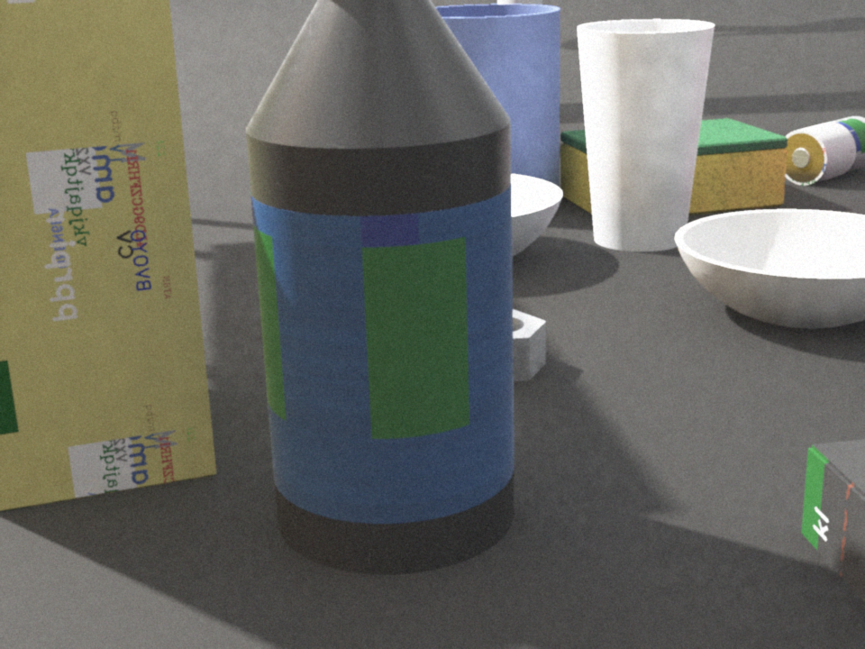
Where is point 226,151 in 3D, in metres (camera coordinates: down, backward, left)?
(-0.126, -0.875, 0.150)

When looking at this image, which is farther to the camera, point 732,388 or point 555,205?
point 555,205

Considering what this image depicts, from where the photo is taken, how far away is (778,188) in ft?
2.18

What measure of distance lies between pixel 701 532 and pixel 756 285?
0.15m

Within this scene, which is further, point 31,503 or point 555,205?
point 555,205

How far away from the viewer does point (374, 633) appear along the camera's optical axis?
28.8 centimetres

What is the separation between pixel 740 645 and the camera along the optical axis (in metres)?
0.28

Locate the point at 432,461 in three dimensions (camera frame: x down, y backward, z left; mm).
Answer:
(35, -305, 0)

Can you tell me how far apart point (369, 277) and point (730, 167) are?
1.356 feet

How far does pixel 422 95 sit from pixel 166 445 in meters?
0.14

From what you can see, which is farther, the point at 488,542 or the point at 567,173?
the point at 567,173

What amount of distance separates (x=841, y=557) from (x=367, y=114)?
0.16 m

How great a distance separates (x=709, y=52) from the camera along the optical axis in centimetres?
57.2

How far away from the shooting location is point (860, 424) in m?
0.39

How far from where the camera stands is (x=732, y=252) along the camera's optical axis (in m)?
0.53

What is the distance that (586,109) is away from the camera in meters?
0.59

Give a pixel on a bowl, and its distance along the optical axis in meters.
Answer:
(786, 253), 0.536 meters

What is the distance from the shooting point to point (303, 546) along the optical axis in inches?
12.66

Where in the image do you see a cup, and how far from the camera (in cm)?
(642, 125), 56.7 cm
